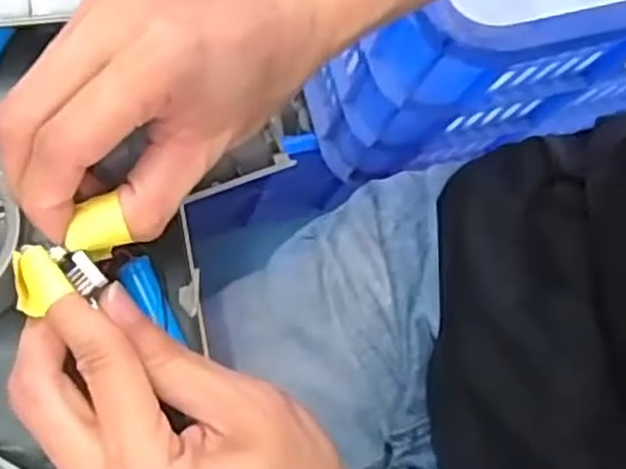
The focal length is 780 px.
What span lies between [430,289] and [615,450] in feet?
0.398

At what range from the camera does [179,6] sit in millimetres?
235

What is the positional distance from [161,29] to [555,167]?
30.8cm

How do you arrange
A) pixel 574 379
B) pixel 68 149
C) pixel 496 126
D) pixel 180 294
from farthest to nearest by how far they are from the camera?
pixel 496 126 → pixel 574 379 → pixel 180 294 → pixel 68 149

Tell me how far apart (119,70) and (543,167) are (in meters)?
0.313

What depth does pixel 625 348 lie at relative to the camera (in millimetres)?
394

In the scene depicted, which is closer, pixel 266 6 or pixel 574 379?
pixel 266 6

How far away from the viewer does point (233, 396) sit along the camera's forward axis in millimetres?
249

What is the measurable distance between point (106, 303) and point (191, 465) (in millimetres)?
57

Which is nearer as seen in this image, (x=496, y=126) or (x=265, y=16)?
(x=265, y=16)

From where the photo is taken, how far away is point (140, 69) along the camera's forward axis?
8.55 inches

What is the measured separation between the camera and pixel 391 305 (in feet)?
1.574

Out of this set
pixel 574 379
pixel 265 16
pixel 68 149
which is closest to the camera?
pixel 68 149

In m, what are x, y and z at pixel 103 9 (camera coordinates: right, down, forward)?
(-0.063, -0.068, 0.228)

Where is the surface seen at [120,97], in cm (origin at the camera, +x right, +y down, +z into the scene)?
(-5.6, -4.0, 22.0)

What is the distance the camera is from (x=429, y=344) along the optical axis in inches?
18.33

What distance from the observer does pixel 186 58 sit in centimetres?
22.4

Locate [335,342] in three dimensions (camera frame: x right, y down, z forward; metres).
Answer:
(0.010, 0.062, 0.467)

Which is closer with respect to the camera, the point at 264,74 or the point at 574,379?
the point at 264,74

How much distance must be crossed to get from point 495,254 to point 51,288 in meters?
0.276

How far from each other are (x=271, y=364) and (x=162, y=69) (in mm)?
272

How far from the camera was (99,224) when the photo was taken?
24.7 cm

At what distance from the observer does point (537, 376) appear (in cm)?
42.2
